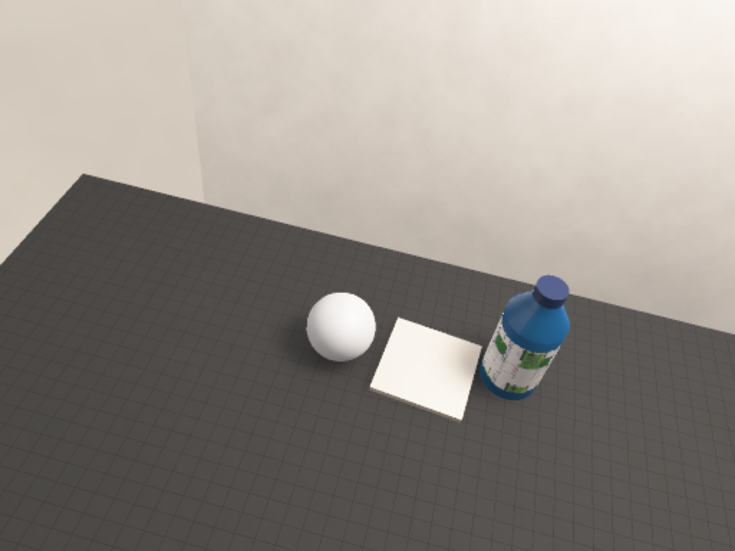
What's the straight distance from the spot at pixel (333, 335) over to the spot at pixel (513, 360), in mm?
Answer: 178 mm
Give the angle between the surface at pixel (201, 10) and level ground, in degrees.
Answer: 90 deg
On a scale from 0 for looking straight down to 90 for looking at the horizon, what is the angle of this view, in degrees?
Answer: 42 deg
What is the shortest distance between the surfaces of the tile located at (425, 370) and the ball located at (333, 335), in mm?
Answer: 21 mm
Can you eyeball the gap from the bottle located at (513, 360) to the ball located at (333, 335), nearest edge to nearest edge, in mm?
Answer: 120 mm
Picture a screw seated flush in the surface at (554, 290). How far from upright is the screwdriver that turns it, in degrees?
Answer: 1 deg
